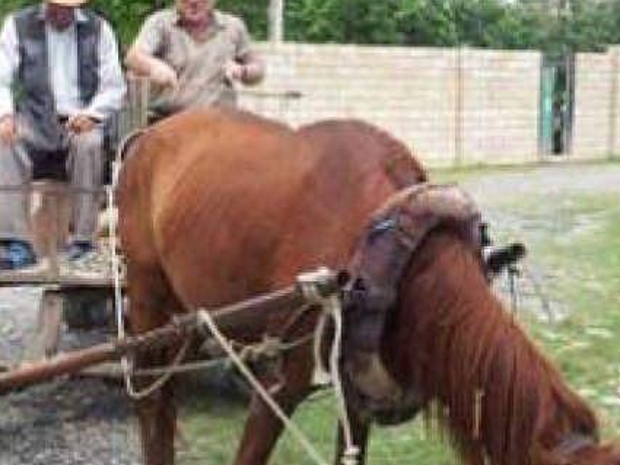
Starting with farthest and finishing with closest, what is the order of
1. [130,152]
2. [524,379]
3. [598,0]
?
[598,0] → [130,152] → [524,379]

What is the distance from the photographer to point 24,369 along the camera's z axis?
5.88 meters

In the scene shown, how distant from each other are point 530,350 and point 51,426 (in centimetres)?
352

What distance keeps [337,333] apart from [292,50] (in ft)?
60.5

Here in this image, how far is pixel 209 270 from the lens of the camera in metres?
4.99

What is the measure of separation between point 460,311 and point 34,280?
2.94 m

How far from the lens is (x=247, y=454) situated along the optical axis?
4510mm

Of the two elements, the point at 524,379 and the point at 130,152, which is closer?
the point at 524,379

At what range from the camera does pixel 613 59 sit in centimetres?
2665

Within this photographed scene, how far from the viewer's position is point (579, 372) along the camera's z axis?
25.3 feet

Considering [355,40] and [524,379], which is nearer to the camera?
[524,379]

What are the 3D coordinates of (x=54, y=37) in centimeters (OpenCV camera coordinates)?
(-120, -92, 689)

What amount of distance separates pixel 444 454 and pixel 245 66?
6.32ft

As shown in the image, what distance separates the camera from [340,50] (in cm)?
2282

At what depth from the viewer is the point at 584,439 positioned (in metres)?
3.52

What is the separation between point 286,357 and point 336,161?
63 centimetres

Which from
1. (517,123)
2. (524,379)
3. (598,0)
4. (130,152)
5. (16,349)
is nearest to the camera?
(524,379)

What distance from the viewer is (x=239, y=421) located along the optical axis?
22.6ft

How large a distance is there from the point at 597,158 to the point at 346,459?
75.2 feet

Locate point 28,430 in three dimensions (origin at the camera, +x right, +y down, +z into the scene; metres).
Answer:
(-1.28, 0.90, 6.62)

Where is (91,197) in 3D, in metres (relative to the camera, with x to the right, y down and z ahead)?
(-1.00, -0.16, 6.72)

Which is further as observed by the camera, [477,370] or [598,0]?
[598,0]

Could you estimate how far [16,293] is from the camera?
10.5 metres
